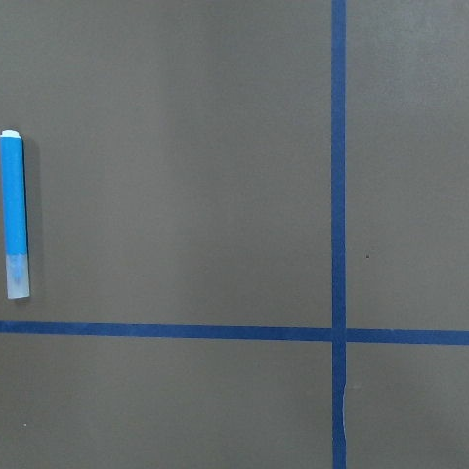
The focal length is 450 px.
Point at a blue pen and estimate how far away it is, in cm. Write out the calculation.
Pixel: (12, 149)
Edge pixels: (10, 130), (18, 297)
Size in pixels = sqrt((18 - 10)^2 + (297 - 130)^2) = 167 px
Real size ≈ 13.5 cm
Distance = focal length * real size / size in pixels = 450 * 13.5 / 167 = 36.4 cm
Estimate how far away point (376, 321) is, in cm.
32.8
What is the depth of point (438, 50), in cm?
31.8
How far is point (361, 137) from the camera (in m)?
0.327
